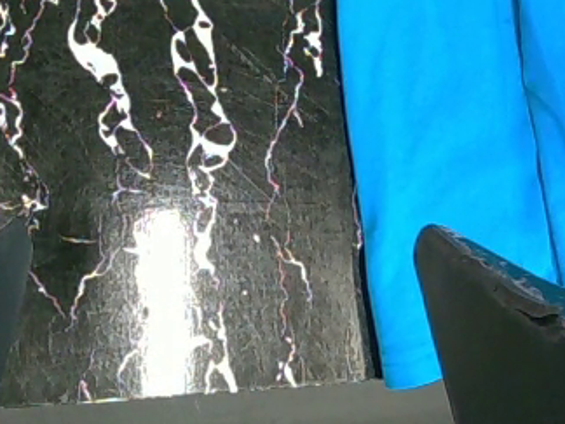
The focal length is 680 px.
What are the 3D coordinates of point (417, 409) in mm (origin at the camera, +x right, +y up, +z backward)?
(78, -114, -411)

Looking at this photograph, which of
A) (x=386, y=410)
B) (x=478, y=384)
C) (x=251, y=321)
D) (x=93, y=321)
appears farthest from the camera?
(x=386, y=410)

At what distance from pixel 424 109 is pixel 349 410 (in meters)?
0.181

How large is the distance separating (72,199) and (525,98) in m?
0.288

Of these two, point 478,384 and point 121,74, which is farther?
point 121,74

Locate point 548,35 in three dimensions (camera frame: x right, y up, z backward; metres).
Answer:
(0.171, 0.114, -0.444)

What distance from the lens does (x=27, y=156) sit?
33.2 cm

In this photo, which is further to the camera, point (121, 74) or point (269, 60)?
point (269, 60)

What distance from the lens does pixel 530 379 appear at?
0.101 metres

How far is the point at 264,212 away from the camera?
378mm

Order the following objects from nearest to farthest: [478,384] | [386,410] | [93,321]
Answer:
[478,384], [93,321], [386,410]

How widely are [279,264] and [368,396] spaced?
9.3cm

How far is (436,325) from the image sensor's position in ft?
0.476

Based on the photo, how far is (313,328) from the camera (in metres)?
0.387

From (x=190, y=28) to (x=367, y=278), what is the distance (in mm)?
172

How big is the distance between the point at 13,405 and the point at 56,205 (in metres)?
0.099

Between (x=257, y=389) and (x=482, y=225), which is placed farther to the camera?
(x=482, y=225)

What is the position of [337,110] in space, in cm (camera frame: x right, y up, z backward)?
(3.1, 5.9, -39.7)

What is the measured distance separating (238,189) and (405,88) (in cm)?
12.1

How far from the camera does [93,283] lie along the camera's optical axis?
0.343 metres

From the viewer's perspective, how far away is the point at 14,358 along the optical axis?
0.328 meters

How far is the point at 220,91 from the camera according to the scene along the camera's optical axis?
37.0 cm

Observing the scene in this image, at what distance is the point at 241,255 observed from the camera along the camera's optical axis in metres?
0.373
